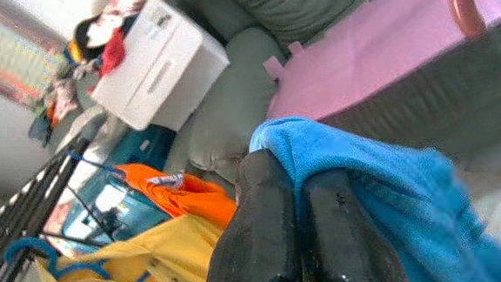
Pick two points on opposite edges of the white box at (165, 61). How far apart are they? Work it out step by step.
Physical span ≈ 35.1 cm
Opposite edges: (124, 120), (194, 23)
Apparent span = sqrt((194 - 124)^2 + (120 - 23)^2) = 120 px
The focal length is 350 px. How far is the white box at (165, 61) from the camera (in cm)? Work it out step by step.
Depth = focal length * physical span / apparent span = 350 * 35.1 / 120 = 102.4 cm
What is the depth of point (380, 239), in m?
0.07
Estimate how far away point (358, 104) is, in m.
0.71
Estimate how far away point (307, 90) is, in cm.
86.9
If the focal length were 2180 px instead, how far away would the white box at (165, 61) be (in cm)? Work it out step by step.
Depth = focal length * physical span / apparent span = 2180 * 35.1 / 120 = 637.6 cm
